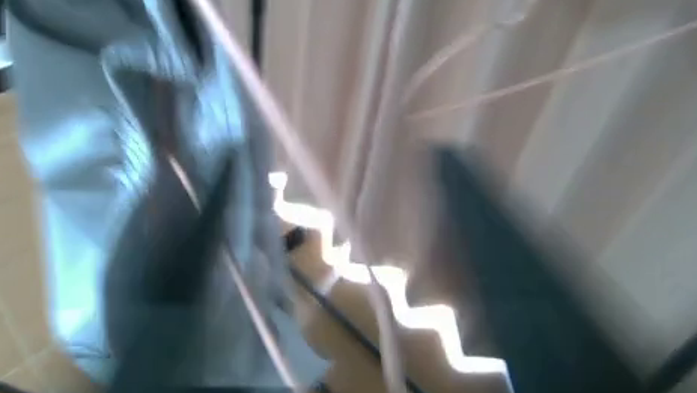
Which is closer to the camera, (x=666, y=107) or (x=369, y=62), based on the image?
(x=666, y=107)

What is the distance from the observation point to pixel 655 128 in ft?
2.051

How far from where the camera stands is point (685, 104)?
588mm

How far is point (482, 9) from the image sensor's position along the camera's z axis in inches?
27.66

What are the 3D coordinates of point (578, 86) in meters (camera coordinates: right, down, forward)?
(0.303, -0.146, 0.664)

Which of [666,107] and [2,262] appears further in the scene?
[2,262]

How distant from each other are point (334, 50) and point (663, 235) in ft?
2.041

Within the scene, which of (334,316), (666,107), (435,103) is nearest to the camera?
(666,107)

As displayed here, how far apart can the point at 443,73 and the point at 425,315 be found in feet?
2.199

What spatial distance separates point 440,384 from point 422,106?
0.649 metres

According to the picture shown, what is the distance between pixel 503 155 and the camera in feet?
2.646

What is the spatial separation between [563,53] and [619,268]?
0.331 metres

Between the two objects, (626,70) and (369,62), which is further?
(369,62)

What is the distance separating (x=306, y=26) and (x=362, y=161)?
1.020 feet

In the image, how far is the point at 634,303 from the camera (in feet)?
2.517

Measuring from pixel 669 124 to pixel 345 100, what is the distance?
564mm

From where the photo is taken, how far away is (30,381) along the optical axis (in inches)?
43.47

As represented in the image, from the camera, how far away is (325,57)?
3.256 ft

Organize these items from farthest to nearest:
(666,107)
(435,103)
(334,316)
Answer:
1. (334,316)
2. (435,103)
3. (666,107)

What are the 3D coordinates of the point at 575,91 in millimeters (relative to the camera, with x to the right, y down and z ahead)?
(302, -141, 670)

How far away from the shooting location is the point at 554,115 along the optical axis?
2.327 ft

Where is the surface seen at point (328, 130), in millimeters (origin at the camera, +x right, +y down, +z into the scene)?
(-44, -151, 1108)

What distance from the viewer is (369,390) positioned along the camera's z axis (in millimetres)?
1125
